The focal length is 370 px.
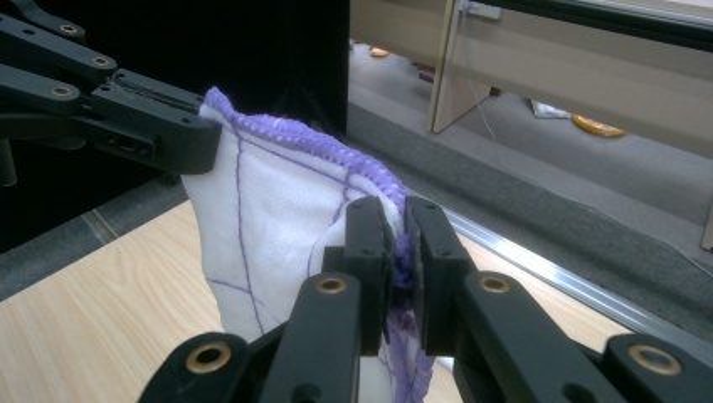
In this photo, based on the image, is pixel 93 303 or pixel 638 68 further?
pixel 638 68

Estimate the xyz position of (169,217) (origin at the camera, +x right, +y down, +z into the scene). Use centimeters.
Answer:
(-27.4, 2.2, 53.7)

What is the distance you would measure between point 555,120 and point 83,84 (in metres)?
2.179

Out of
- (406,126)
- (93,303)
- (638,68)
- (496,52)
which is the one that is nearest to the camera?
(93,303)

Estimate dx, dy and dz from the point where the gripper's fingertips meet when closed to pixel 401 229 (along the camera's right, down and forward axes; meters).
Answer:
(0.003, -0.001, -0.015)

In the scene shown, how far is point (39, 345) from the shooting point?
1.297 ft

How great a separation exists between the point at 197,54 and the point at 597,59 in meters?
1.359

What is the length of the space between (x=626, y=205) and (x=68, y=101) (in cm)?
177.9

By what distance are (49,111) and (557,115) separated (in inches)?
88.28

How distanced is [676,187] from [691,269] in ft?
1.599

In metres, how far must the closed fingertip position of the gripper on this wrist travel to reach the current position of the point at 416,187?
1.445

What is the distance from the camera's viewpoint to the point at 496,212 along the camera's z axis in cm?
142.0

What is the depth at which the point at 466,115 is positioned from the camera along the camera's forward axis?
1949 mm

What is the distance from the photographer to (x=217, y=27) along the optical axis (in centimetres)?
122.5

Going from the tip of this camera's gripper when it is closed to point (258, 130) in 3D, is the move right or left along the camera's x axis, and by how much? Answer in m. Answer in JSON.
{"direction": "left", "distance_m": 0.039}

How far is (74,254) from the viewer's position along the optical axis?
4.082 ft

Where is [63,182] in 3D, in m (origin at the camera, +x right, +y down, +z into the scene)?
(-0.993, -0.070, 1.232)

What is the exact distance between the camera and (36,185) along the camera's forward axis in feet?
3.864

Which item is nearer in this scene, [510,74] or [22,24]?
[22,24]

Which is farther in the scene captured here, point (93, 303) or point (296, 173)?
point (93, 303)

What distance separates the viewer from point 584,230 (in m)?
1.346

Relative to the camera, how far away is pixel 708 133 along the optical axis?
113.4 cm

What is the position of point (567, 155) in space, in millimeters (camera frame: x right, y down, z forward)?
(997, -223, 1701)

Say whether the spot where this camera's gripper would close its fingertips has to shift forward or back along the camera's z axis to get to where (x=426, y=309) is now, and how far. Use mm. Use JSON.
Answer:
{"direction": "back", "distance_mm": 34}

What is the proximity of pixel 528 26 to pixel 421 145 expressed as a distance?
0.645 m

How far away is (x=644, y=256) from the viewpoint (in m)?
1.263

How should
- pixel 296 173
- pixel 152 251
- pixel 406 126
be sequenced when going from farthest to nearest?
pixel 406 126, pixel 152 251, pixel 296 173
